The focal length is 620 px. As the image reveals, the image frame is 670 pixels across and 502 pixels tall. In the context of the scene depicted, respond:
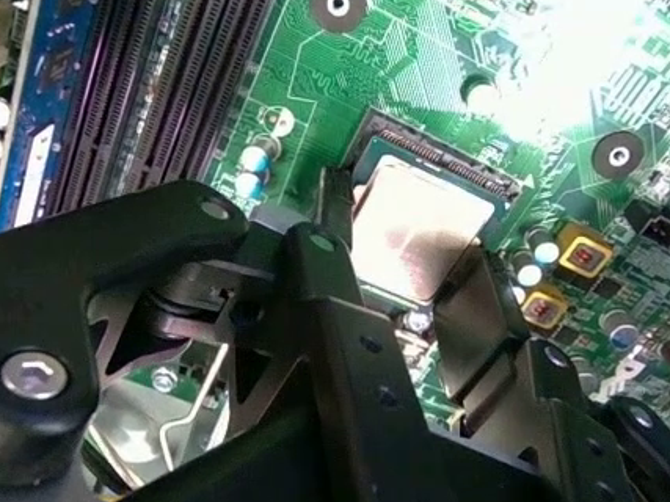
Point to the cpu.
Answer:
(410, 232)

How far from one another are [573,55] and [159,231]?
99 mm

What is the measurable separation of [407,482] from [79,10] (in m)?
0.108

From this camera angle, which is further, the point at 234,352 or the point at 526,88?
the point at 526,88

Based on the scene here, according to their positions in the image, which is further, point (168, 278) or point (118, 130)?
point (118, 130)

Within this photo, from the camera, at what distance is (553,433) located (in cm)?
9.5

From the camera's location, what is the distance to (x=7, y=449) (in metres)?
0.062

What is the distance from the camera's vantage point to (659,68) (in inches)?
5.45

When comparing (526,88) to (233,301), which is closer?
(233,301)

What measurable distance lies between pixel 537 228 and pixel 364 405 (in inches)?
3.87

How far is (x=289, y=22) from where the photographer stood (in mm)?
137

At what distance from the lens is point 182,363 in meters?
0.179

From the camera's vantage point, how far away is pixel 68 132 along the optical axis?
144 millimetres

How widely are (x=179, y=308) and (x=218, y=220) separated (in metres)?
0.018

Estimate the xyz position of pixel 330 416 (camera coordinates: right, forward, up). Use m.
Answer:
(-0.001, 0.077, -0.021)

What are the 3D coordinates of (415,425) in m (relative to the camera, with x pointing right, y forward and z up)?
(0.010, 0.078, -0.022)

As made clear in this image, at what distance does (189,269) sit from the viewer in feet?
0.349

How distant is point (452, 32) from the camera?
0.137 meters
